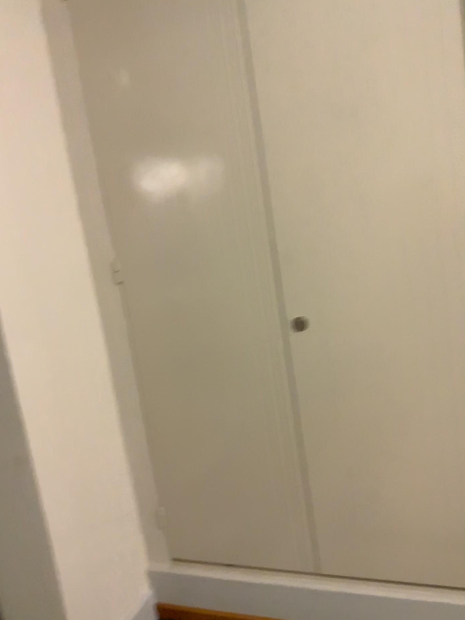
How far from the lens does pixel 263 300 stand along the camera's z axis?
1.75 meters

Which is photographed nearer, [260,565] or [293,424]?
[293,424]

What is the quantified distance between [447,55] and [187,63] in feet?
2.51

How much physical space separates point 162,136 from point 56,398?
909 mm

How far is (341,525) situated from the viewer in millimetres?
1813

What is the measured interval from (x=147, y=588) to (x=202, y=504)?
0.41m

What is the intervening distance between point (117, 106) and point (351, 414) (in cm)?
128

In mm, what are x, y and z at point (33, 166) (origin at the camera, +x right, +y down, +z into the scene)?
(-611, -440, 1645)

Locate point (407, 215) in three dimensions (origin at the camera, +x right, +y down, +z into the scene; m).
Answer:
(0.50, -0.27, 1.53)

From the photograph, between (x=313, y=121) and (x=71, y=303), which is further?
(x=71, y=303)

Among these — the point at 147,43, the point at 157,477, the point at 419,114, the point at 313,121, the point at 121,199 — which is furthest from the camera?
the point at 157,477

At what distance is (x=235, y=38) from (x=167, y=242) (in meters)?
0.67

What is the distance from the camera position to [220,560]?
80.2 inches

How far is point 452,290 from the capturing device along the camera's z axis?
5.00 ft

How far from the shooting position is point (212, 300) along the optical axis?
1.82 m

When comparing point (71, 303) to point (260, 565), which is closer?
point (71, 303)

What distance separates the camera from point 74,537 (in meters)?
1.70

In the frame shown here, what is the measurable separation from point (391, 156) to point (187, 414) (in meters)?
1.11

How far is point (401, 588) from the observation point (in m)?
1.78

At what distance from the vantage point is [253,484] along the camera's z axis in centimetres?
191

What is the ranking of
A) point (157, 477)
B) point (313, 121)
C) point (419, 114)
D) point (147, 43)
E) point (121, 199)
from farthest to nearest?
point (157, 477)
point (121, 199)
point (147, 43)
point (313, 121)
point (419, 114)

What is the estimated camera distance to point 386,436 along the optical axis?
1.69 metres

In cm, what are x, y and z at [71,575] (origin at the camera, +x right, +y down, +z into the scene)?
(-51, 84, 169)
